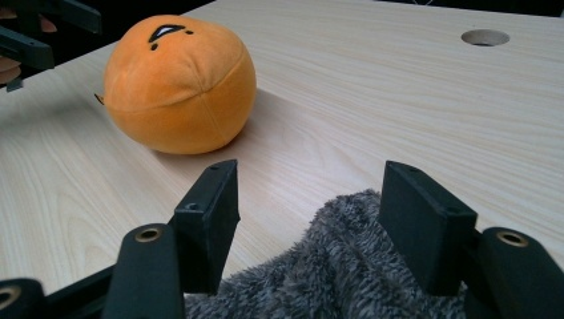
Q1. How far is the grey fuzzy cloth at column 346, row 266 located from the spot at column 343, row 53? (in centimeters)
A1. 31.5 cm.

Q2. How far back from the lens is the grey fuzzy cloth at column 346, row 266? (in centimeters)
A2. 11.6 cm.

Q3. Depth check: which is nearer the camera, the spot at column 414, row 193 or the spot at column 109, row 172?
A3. The spot at column 414, row 193.

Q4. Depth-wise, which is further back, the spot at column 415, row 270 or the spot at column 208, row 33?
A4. The spot at column 208, row 33.

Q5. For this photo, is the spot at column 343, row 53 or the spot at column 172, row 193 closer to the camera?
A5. The spot at column 172, row 193.

